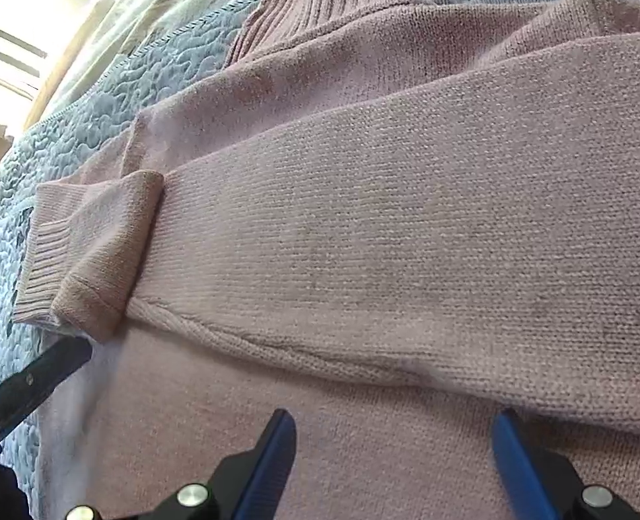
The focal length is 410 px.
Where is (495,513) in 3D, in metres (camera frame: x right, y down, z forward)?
(0.051, 0.076, 0.097)

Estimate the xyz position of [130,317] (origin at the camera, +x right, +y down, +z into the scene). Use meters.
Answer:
(-0.124, 0.032, 0.241)

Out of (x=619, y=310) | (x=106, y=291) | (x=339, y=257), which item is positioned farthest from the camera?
(x=106, y=291)

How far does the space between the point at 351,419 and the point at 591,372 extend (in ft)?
0.279

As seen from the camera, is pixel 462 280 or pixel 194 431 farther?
pixel 194 431

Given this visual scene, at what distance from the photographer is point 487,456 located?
0.349 ft

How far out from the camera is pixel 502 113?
135 mm

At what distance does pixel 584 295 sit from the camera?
9.8cm

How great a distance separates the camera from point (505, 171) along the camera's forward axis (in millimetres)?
126

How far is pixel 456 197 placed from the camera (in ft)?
0.449

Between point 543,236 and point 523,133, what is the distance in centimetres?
4.2

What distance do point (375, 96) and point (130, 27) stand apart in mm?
460

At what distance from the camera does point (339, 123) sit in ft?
0.630

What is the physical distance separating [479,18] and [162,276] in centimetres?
22.2

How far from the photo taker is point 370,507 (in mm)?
122

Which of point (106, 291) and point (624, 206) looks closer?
point (624, 206)

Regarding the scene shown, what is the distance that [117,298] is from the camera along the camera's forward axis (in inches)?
9.59

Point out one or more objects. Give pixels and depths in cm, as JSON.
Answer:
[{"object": "pink sweater", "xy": [459, 230], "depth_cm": 13.3}]
